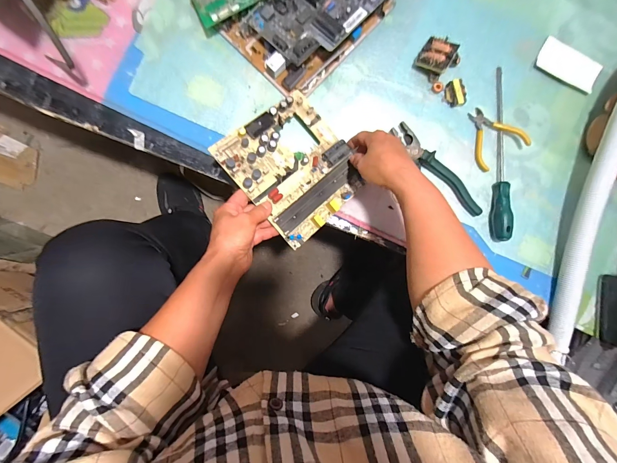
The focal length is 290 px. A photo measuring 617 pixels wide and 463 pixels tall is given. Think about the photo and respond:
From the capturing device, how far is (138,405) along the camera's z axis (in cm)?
25.8

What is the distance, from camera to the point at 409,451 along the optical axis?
211mm

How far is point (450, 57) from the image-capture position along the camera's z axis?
1.527 feet

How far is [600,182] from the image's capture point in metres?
0.438

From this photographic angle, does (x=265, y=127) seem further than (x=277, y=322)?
No

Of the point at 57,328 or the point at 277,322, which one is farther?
the point at 277,322

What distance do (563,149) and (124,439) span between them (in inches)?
28.13

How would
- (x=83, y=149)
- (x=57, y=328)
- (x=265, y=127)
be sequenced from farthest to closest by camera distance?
(x=83, y=149), (x=265, y=127), (x=57, y=328)

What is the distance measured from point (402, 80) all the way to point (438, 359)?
433mm

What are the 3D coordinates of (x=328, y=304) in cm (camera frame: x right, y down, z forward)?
(4.6, 17.0, 68.4)

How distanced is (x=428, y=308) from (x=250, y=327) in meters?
0.557

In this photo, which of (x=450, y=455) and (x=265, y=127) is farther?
(x=265, y=127)

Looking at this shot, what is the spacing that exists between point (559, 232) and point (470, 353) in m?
0.387

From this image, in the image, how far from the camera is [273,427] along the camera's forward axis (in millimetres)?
235

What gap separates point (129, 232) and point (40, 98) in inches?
12.92

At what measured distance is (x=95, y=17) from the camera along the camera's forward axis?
0.478 meters

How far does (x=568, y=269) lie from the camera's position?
469mm

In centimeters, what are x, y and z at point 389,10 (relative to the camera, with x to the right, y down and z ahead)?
(13.6, -37.1, 49.1)

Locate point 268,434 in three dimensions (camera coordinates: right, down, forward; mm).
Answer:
(-31, 158, 228)

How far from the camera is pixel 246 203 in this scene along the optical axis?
41.8cm

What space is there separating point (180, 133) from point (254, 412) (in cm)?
42.4

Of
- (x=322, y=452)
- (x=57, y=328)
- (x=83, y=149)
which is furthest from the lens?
(x=83, y=149)

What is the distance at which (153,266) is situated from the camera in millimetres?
369
